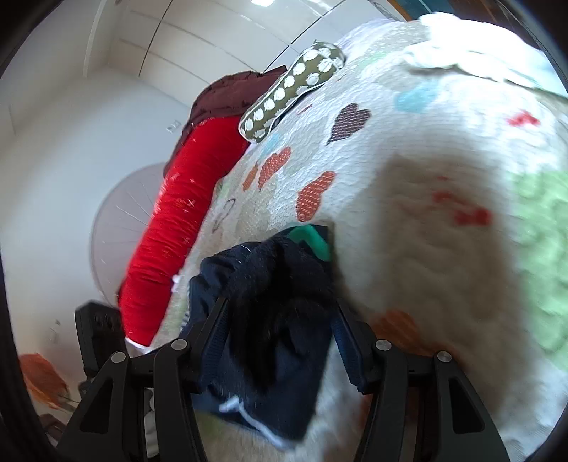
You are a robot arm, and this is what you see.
Operator: How far is pixel (270, 355) from where the picture was taken? I need it in centimetres.
Robot: 11.8 cm, roughly.
Operator: Depth estimate for pixel (256, 211), please. I need it in centimetres.
Robot: Roughly 32.4 cm.
Operator: Point to the red bolster.
Robot: (178, 227)
